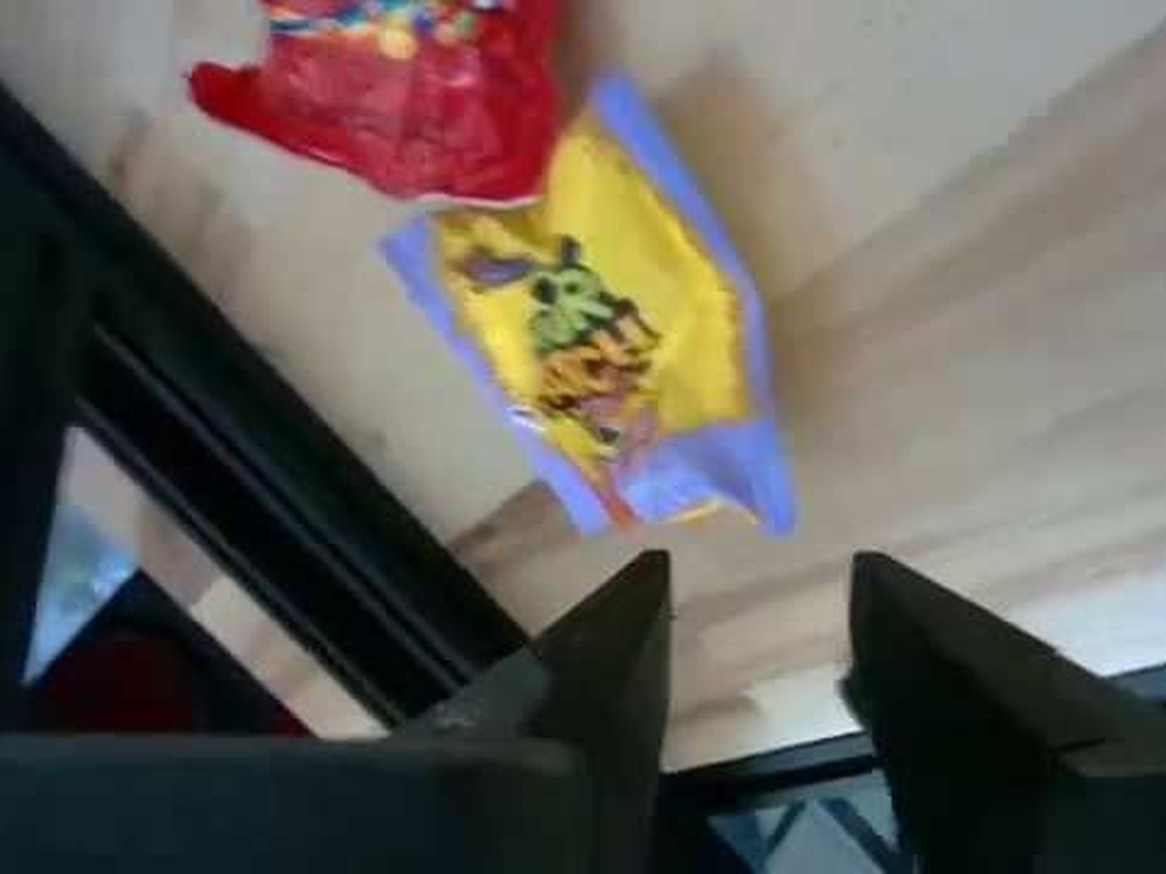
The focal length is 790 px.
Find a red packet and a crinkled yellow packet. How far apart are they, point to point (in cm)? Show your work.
Red packet: pixel (402, 88), depth ≈ 13.4 cm
Crinkled yellow packet: pixel (586, 292), depth ≈ 14.8 cm
Difference across the image ≈ 4.5 cm
Depth difference = 14.8 - 13.4 = 1.4 cm
Distance = sqrt(difference across the image^2 + depth difference^2) = sqrt(4.5^2 + 1.4^2) = 4.7 cm
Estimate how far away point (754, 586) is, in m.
0.186
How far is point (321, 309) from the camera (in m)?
0.205
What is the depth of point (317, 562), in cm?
24.3
